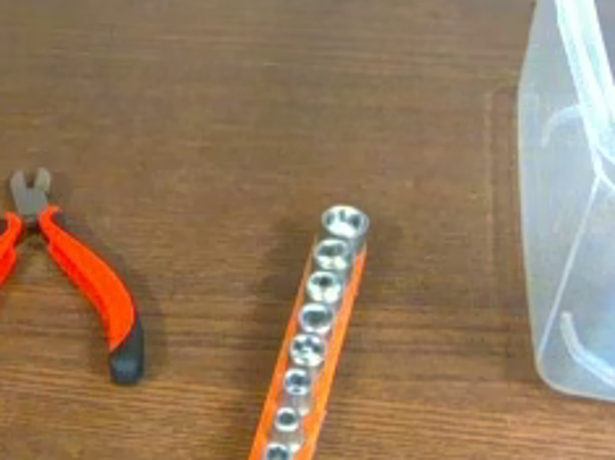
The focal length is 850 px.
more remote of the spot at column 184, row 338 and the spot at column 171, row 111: spot at column 171, row 111
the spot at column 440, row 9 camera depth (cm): 44
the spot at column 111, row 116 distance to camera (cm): 37
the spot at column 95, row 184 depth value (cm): 34
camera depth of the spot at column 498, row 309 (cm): 30
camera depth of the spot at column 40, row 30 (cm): 42
